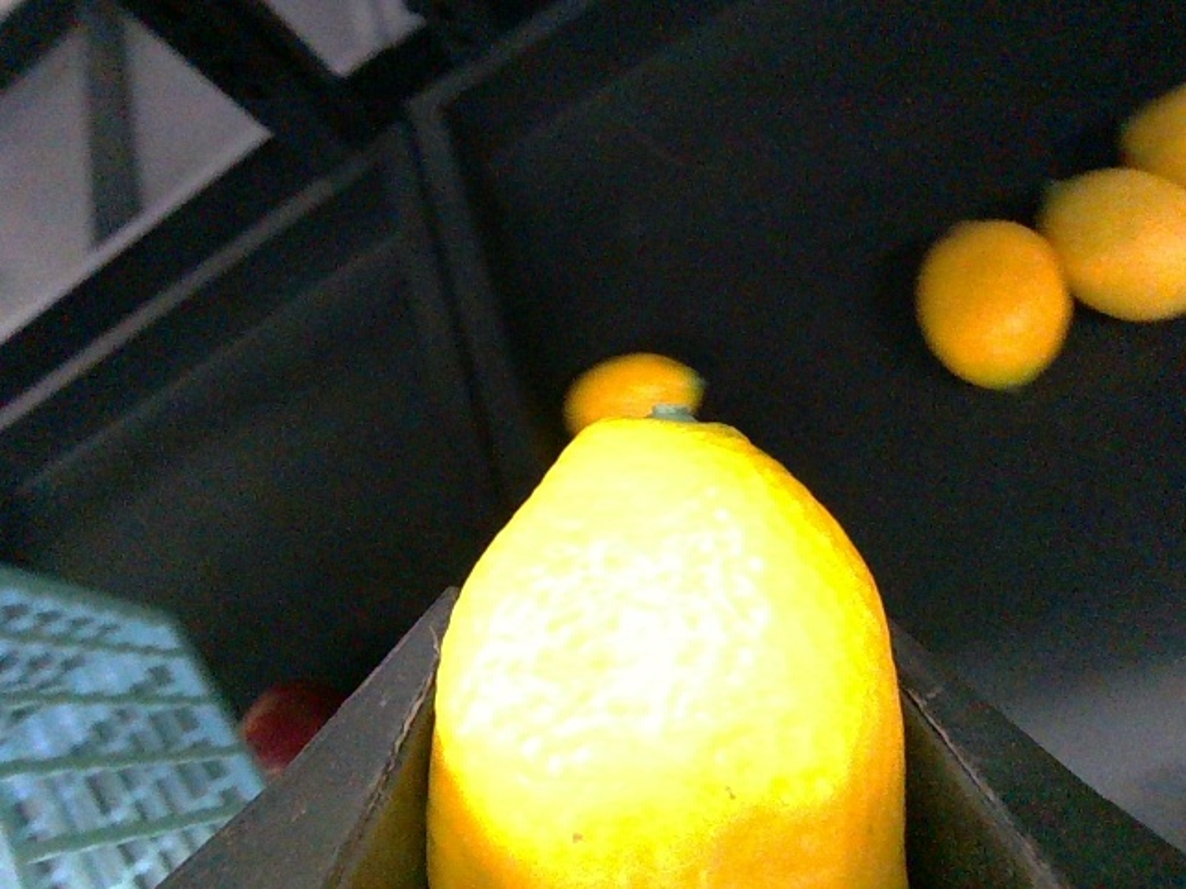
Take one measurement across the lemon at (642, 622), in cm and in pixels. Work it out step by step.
True size ≈ 4.6 cm
Opposite edges: (451, 622), (886, 622)
Size in the image = 886 - 451 = 435 px
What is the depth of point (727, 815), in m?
0.063
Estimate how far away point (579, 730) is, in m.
0.066
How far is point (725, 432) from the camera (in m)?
0.089
